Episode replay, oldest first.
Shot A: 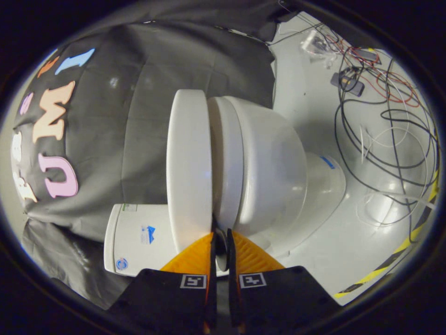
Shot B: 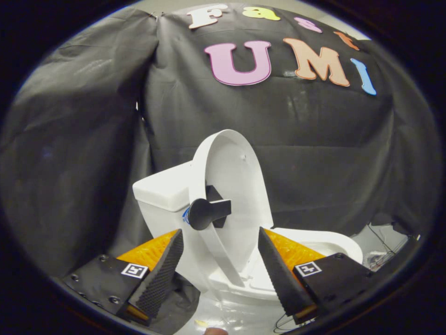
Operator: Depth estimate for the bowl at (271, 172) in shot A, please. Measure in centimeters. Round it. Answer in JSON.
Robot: {"value_cm": 15}
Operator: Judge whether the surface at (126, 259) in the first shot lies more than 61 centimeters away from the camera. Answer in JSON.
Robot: {"value": false}
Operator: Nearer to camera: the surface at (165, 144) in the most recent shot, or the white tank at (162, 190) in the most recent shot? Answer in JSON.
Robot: {"value": "white tank at (162, 190) in the most recent shot"}
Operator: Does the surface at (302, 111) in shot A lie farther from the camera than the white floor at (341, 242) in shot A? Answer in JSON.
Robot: {"value": true}
